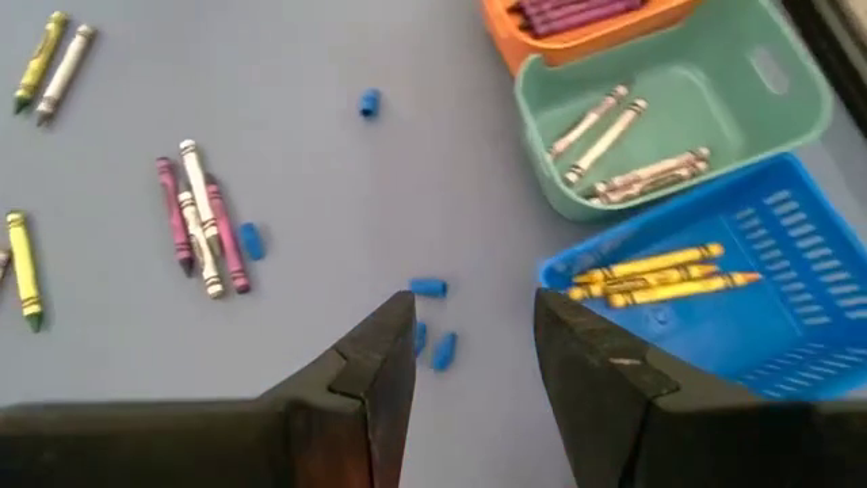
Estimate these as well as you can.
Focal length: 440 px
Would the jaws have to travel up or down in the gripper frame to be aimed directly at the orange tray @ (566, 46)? Move up.
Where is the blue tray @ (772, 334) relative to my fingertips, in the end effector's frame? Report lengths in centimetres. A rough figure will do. Move 19 cm right, 9 cm down and 13 cm forward.
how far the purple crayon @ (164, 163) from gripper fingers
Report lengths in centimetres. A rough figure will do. approx 30 cm
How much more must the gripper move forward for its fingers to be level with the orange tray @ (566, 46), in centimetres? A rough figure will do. 18 cm ahead.
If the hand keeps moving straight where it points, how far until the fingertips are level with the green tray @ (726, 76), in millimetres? Something like 207 mm.
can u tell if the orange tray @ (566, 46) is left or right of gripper Pretty sure it's right.
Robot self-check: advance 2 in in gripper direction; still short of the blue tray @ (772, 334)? Yes
